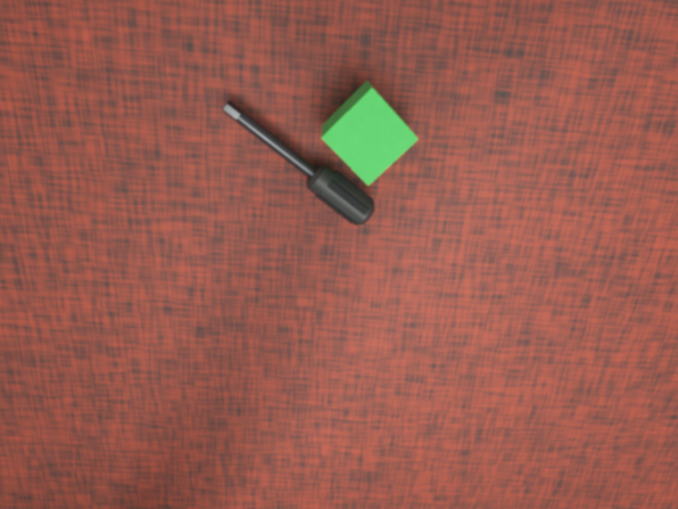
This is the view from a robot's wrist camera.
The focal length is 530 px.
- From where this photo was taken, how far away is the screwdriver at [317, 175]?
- around 12.9 inches
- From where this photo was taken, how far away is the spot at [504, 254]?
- around 14.7 inches
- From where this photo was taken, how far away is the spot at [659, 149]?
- around 13.6 inches
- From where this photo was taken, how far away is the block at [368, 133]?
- around 11.8 inches
